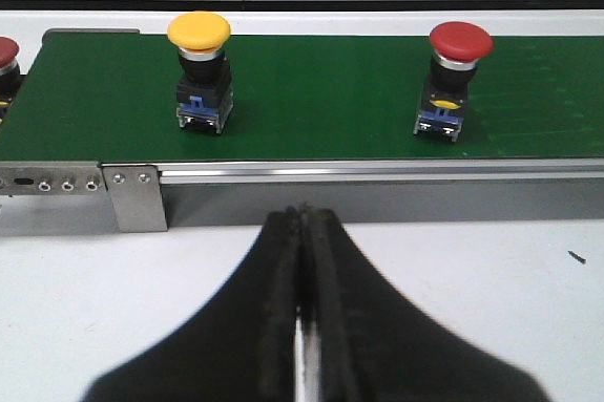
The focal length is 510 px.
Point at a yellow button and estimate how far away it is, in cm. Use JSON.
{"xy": [199, 29], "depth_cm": 30.7}
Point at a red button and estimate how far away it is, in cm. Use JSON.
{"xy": [465, 42], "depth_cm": 31.9}
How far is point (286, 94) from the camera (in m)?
0.388
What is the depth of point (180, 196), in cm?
40.0
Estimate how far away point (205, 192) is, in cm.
40.4
